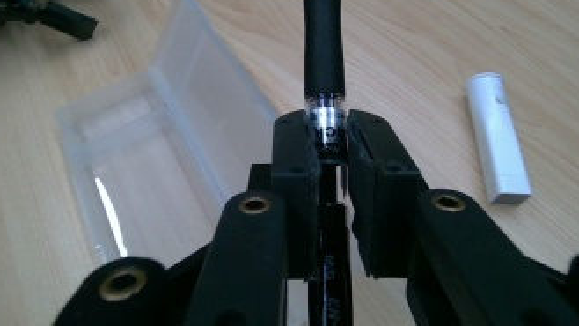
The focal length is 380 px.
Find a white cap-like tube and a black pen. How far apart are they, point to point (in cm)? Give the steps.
White cap-like tube: at (502, 157), depth ≈ 23.3 cm
Black pen: at (329, 293), depth ≈ 8.1 cm
Offset across the image ≈ 12.0 cm
Depth offset = 23.3 - 8.1 = 15.2 cm
Total distance = √(offset across the image² + depth offset²) = √(12.0² + 15.2²) = 19.4 cm
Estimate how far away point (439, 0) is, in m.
0.35
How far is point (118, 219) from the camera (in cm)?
24.2
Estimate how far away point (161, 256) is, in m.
0.23
